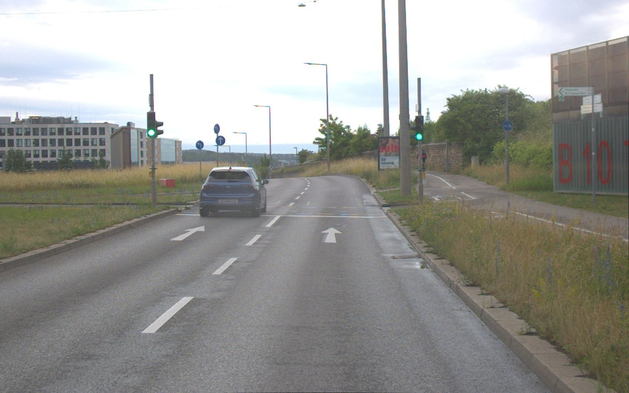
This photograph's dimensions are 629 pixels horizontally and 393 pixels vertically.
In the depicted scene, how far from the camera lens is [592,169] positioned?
132 ft

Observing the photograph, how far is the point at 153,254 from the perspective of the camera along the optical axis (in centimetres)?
1931

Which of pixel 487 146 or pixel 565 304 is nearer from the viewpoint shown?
pixel 565 304

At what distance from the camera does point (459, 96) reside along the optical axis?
231 ft

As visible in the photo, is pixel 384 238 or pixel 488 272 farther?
pixel 384 238

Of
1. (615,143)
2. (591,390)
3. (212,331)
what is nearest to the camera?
(591,390)

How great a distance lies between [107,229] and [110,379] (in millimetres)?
15863

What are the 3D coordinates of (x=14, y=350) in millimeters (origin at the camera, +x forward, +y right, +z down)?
(9236, -2450, 1288)

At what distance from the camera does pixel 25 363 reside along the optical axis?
8.72 meters

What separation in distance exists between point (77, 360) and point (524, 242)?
7.97 m

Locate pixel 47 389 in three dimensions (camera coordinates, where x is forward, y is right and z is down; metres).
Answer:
(7.72, -1.82, 1.35)

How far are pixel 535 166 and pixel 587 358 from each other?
43873 millimetres

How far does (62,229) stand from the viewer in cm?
2288

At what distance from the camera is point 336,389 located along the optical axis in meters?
7.78

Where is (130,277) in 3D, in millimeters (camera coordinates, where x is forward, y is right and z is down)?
(15520, -2516, 1167)

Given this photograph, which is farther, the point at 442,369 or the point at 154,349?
the point at 154,349

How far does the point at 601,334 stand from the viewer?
905 centimetres

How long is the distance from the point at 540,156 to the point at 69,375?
50.0 meters

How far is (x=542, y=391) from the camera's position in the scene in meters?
7.87

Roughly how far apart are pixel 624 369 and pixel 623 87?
31669 mm

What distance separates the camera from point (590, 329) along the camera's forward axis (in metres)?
8.35

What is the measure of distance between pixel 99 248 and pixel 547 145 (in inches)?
1619

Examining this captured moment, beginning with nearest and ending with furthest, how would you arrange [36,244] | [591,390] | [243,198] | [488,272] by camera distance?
[591,390] < [488,272] < [36,244] < [243,198]
